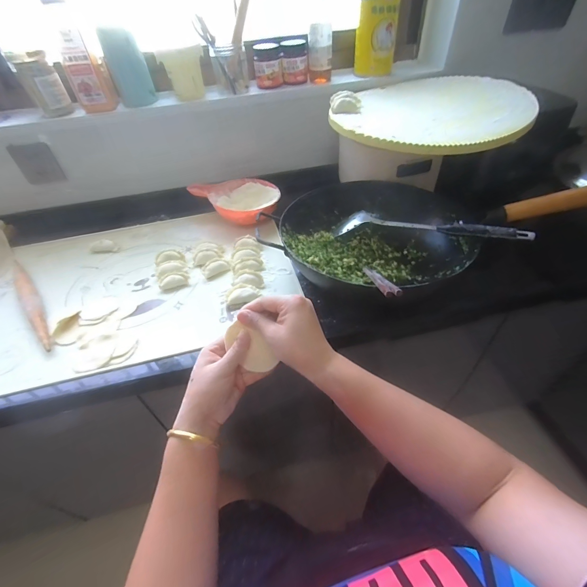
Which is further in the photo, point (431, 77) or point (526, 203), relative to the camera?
point (431, 77)

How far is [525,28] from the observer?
812 mm

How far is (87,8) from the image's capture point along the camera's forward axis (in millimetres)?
832

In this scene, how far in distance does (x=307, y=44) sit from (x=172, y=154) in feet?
1.493

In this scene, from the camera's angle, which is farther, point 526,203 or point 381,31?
point 381,31

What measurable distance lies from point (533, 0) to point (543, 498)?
1085 millimetres

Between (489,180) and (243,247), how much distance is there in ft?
1.977

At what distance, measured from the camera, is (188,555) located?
277mm

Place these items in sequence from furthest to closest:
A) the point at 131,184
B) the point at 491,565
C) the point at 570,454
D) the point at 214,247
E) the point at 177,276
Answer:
the point at 570,454
the point at 131,184
the point at 214,247
the point at 177,276
the point at 491,565

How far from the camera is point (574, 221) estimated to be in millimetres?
634

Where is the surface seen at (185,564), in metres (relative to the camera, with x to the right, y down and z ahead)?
(-0.097, 0.242, 0.273)

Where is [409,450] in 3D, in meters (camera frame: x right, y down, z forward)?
(0.115, 0.155, 0.303)

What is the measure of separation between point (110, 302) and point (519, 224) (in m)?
0.930

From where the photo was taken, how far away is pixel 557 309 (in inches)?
31.88

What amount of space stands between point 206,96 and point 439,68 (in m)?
0.603

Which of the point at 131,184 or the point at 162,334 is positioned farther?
the point at 131,184

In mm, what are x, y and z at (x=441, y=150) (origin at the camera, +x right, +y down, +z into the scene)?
(255, -246, 529)

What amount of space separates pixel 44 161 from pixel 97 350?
576 mm

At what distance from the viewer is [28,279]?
2.088 ft

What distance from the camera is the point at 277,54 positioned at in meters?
0.758

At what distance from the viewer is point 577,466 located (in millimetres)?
968

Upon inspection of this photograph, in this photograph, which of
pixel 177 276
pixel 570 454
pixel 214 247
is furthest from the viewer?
pixel 570 454

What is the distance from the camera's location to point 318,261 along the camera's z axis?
556 millimetres
